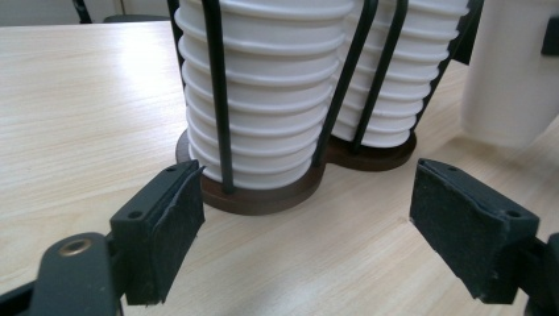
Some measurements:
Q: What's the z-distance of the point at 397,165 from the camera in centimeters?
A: around 22.8 cm
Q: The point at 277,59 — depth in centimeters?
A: around 12.5 cm
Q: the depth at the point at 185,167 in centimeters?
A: around 9.2 cm
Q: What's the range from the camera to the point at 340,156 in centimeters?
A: around 21.8 cm
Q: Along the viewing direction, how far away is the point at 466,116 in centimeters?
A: around 25.8 cm
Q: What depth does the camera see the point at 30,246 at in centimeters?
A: around 14.4 cm
